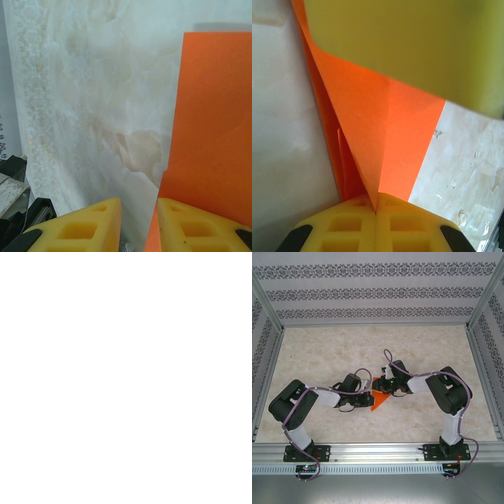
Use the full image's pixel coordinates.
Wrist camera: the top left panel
Aiming the tool tip at the orange paper near (x=239, y=132) without moving forward requires 3 centimeters right and 4 centimeters up.
The orange paper near (x=239, y=132) has a depth from the camera of 6 centimeters.
